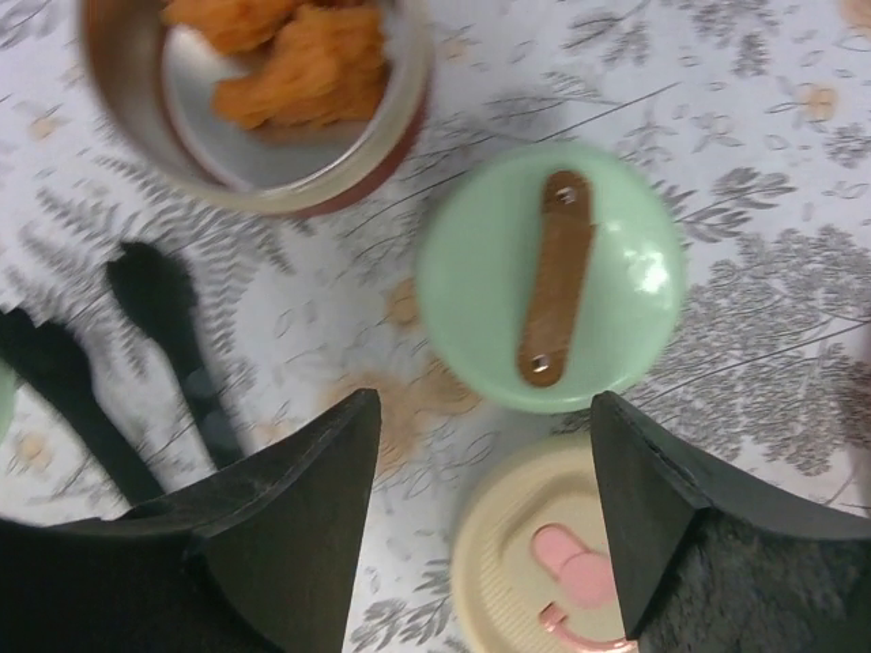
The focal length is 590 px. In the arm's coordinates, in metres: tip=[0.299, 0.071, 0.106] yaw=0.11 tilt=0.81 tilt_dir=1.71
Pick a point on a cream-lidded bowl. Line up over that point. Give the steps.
Cream-lidded bowl: pixel (302, 184)
Spot straight below the gripper: (492, 366)
Offset right in the picture ≈ -0.061 m
Offset up in the picture ≈ 0.065 m
Picture right, in the arm's axes = (cos(yaw), sin(yaw)) = (cos(0.11), sin(0.11)) = (0.994, 0.110)
Picture up, in the arm's axes = (-sin(yaw), cos(yaw)) = (-0.110, 0.994)
Move = offset right · picture right + offset up · picture up = -0.061 · (0.994, 0.110) + 0.065 · (-0.110, 0.994) = (-0.068, 0.058) m
New position = tip + move = (0.299, 0.071) + (-0.068, 0.058) = (0.231, 0.129) m
Distance to move = √((-0.068)² + 0.058²) = 0.089 m
Lined up to begin with (within 0.02 m)? 0.089 ≥ 0.02, so no
